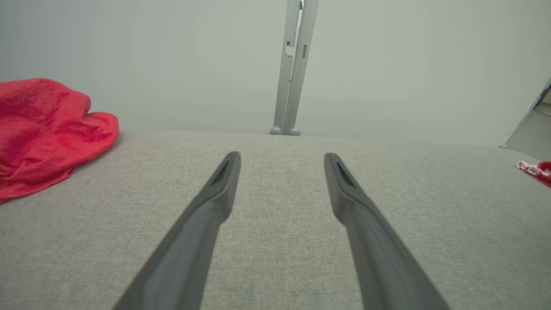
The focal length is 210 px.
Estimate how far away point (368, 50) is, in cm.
60.5
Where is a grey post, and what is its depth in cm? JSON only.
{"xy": [298, 67], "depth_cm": 61.5}
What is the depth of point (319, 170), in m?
0.294
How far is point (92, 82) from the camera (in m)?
0.578
